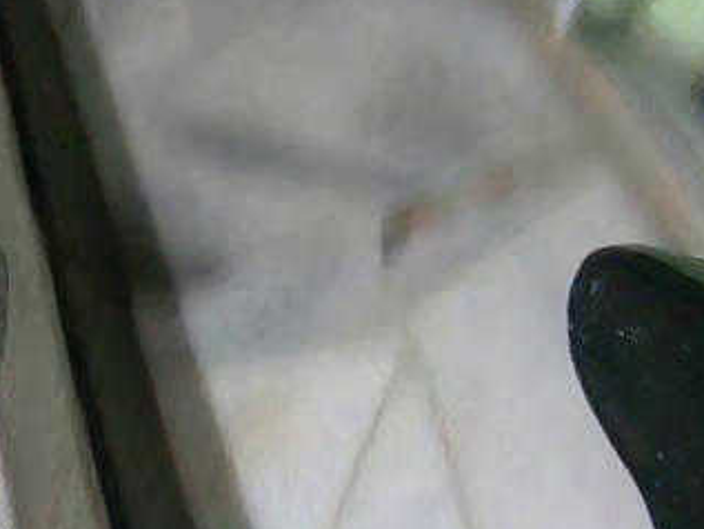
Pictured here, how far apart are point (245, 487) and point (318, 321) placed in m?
0.160

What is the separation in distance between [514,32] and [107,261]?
454mm

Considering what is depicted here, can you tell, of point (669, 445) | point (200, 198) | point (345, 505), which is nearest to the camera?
point (669, 445)

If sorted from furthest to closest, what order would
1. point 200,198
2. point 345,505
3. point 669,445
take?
1. point 200,198
2. point 345,505
3. point 669,445

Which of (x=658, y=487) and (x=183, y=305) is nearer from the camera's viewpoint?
(x=658, y=487)

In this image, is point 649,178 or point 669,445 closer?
point 669,445

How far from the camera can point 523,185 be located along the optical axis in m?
0.852

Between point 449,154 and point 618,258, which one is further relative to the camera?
point 449,154

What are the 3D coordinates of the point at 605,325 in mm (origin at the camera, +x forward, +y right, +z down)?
(102, 27, 6)

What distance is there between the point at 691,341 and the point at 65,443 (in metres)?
0.540

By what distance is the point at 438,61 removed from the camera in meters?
0.911

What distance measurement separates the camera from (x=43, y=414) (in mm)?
548

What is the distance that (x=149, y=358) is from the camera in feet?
2.768

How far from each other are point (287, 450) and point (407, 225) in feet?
0.758

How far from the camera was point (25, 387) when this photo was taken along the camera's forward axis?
53.7cm

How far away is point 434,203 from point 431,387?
6.84 inches

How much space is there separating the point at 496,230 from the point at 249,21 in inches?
14.22

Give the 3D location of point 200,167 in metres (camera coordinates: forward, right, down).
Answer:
(0.917, -0.156, -0.098)

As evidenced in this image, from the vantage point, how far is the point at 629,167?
0.818 meters

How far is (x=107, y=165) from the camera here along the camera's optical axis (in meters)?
0.937

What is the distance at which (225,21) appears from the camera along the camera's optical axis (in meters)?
0.982

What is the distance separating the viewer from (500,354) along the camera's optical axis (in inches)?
31.33

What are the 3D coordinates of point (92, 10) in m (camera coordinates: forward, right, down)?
(1.034, -0.307, -0.301)
